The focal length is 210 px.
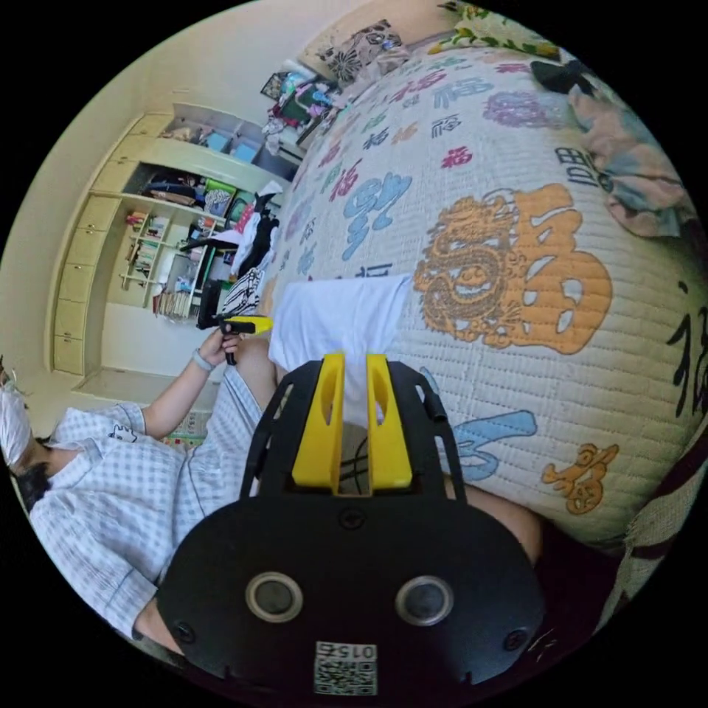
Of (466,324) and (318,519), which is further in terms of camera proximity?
(466,324)

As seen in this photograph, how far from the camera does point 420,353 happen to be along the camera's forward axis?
0.173m

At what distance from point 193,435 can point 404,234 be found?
1938 mm

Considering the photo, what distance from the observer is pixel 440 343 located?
161 mm

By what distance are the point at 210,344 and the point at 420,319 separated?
1.494 ft

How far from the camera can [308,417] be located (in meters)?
0.079

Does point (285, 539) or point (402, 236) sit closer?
point (285, 539)

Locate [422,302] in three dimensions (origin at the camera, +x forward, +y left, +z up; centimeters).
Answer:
(18.0, -6.1, 5.5)

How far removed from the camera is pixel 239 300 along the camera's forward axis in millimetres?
638

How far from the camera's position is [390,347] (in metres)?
0.197

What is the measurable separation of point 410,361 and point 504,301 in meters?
0.092

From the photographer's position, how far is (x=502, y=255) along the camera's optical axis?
0.124 meters

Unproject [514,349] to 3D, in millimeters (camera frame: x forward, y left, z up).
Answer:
(116, -108, 9)

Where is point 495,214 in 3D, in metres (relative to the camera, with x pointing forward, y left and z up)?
(0.126, -0.121, 0.127)

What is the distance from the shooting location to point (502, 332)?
0.408ft

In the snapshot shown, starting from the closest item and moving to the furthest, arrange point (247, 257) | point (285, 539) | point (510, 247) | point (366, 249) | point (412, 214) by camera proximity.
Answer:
1. point (285, 539)
2. point (510, 247)
3. point (412, 214)
4. point (366, 249)
5. point (247, 257)

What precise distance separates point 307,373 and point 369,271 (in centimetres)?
18.4

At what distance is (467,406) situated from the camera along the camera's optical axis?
136mm

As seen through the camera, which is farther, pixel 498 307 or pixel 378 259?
pixel 378 259

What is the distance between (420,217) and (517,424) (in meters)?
0.216

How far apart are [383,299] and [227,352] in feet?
1.337

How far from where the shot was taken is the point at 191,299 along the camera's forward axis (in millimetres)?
1683

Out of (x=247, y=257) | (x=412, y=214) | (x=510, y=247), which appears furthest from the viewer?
(x=247, y=257)
